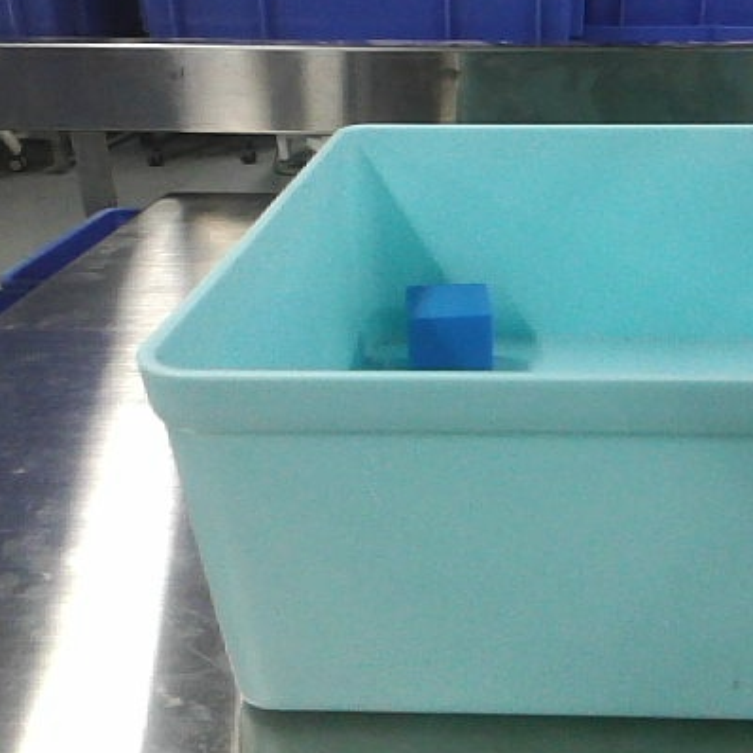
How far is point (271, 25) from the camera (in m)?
0.70
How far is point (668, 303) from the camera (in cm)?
42.8
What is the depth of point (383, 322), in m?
0.43
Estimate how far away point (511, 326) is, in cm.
43.8
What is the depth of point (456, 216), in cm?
42.0
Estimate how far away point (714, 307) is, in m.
0.43
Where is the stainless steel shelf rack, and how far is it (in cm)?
(114, 89), 64.6 cm
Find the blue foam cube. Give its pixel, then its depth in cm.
(451, 326), 37.8 cm
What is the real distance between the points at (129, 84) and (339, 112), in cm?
14.7
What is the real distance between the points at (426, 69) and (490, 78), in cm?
4.4
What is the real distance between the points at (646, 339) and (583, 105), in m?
0.25
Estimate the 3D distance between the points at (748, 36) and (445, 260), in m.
0.46
